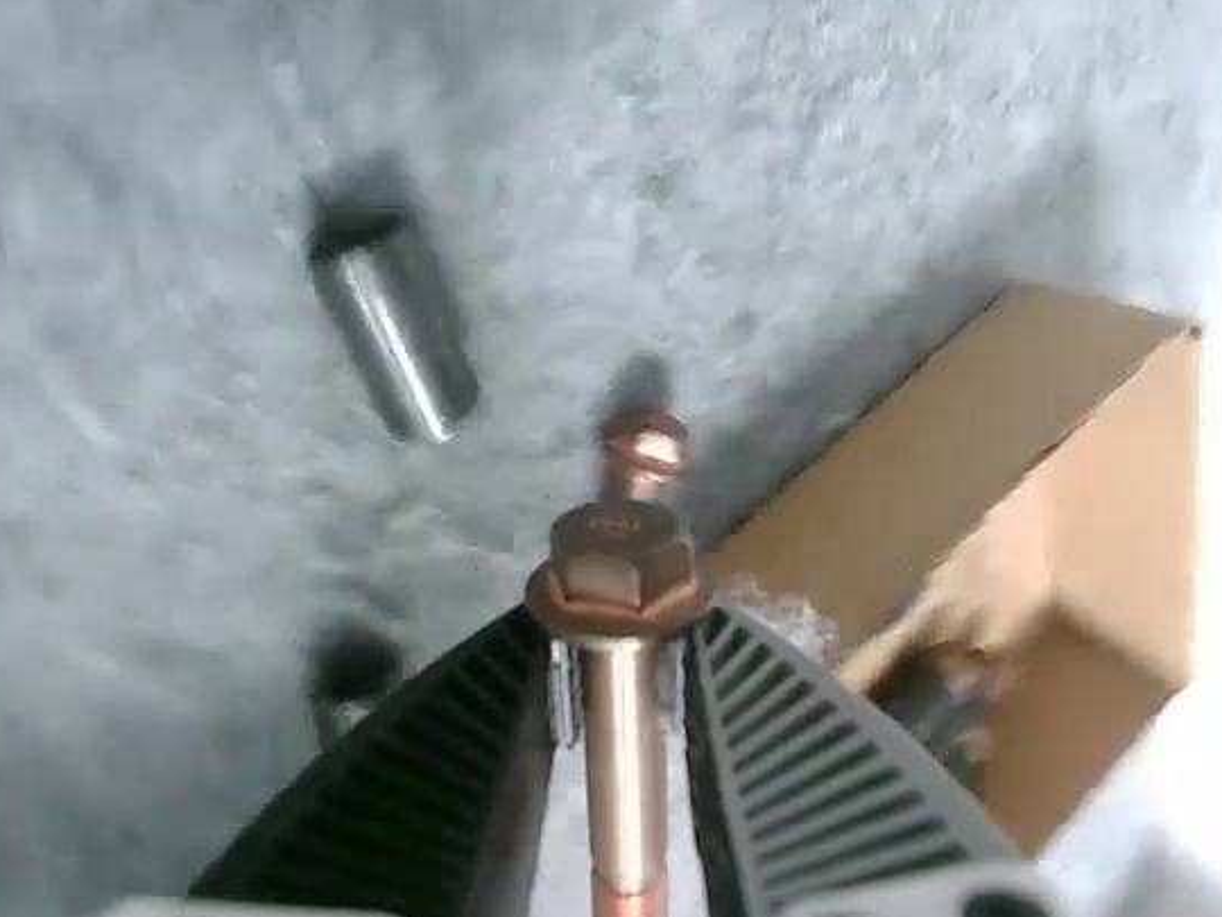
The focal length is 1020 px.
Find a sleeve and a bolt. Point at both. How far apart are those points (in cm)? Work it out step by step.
Sleeve: at (392, 327), depth: about 16.3 cm
Bolt: at (618, 589), depth: about 10.7 cm
Gap in the image plane: about 5.2 cm
Depth gap = 16.3 - 10.7 = 5.6 cm
Distance = sqrt(gap in the image plane^2 + depth gap^2) = sqrt(5.2^2 + 5.6^2) = 7.6 cm
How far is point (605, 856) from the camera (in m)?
0.122
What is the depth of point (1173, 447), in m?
0.280
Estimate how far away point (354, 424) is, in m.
0.180
